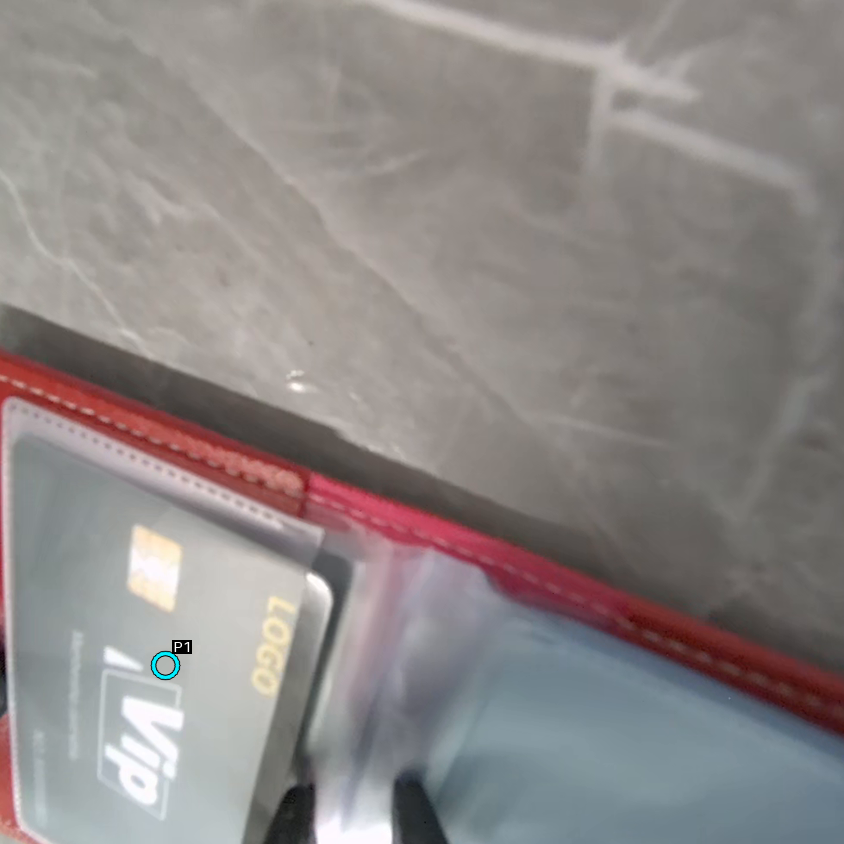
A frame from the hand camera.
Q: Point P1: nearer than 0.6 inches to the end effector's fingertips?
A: No.
